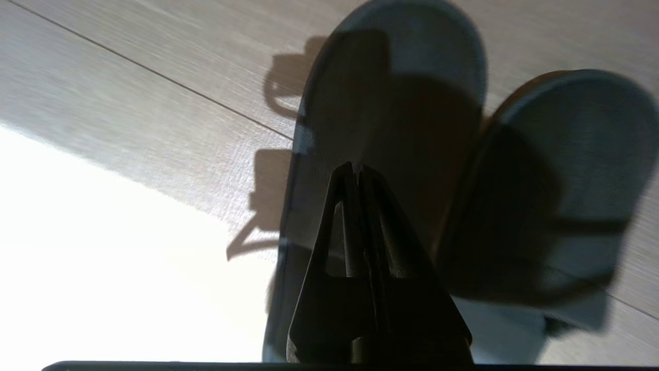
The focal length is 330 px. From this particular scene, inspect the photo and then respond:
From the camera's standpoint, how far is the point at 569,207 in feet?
0.681

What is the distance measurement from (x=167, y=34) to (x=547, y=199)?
0.257 metres

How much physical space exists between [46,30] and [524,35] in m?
0.291

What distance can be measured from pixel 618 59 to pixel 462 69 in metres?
0.098

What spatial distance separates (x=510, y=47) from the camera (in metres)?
0.201

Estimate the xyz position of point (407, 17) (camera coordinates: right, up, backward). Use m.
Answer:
(0.046, 0.100, -0.196)

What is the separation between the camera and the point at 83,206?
0.702 ft

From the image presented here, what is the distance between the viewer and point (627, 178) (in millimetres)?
208

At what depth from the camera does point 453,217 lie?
0.706 ft

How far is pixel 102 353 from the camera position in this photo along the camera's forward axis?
0.228 m

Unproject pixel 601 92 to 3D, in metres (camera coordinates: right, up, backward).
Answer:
(0.166, 0.056, -0.199)

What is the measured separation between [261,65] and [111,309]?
0.632 ft

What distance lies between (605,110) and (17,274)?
0.394 metres

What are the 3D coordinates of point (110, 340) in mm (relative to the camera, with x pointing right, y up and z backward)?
(-152, -108, -227)

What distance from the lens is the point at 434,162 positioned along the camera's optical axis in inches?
8.18

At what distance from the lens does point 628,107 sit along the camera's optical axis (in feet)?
0.653

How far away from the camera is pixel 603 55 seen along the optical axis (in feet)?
0.660

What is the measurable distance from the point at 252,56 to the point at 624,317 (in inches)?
12.03
